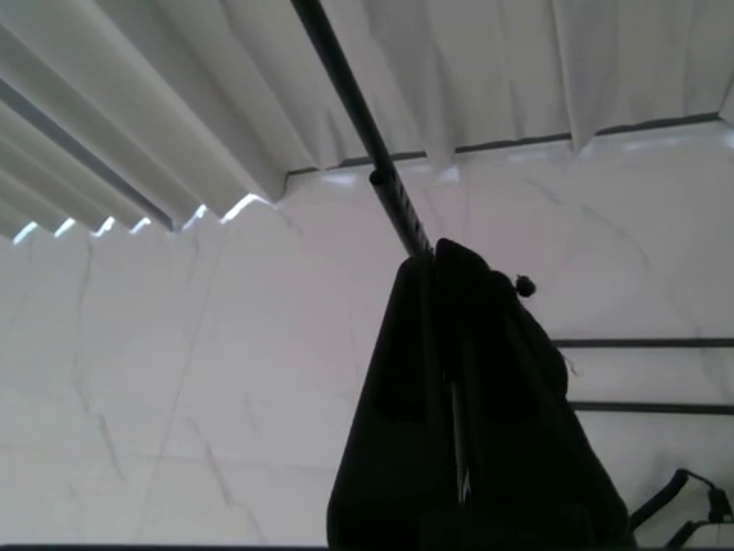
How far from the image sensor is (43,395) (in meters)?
1.583

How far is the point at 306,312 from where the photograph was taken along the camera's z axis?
1.409 m

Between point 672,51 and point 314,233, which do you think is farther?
point 314,233

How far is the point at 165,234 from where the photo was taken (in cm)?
173.2

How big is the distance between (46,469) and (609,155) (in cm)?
179.9

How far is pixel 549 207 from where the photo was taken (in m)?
1.309

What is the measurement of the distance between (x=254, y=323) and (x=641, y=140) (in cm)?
118.9

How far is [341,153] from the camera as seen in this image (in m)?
1.572

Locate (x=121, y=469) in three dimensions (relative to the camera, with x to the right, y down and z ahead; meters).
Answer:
(-0.659, 0.523, 1.370)

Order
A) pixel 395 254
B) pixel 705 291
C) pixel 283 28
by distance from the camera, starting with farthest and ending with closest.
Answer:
pixel 395 254, pixel 283 28, pixel 705 291

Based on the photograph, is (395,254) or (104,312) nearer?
(395,254)

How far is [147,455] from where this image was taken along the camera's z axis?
4.477 feet

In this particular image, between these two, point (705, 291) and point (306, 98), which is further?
point (306, 98)

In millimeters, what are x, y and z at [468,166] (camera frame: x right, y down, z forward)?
(304, -323, 1457)

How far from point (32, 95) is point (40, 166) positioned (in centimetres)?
37.6

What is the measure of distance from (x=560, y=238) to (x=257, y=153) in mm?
924

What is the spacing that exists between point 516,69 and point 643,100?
0.349 m

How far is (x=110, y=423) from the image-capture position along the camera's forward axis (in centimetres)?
145.3

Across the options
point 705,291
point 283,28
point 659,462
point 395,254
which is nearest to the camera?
point 659,462

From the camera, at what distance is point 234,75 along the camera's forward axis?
4.428 feet

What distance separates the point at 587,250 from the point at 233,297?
1010 mm

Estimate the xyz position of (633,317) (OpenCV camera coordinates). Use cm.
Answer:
(61.5, 9.7, 110.5)

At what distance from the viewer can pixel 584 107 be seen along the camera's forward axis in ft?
4.093
